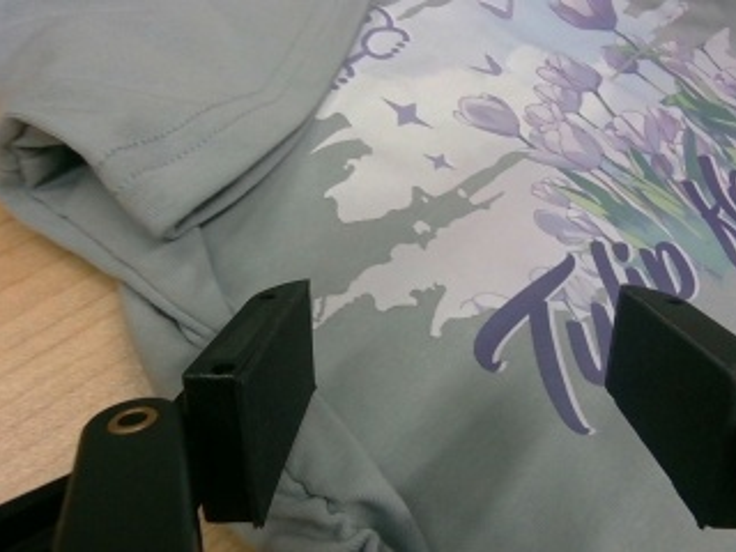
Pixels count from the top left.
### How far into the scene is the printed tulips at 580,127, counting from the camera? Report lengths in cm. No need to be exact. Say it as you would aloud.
Seventeen centimetres

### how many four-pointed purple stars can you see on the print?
two

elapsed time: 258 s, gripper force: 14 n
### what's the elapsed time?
258 s

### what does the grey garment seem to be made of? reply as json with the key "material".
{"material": "fabric"}

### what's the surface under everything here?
it's a light wooden surface, probably a table.

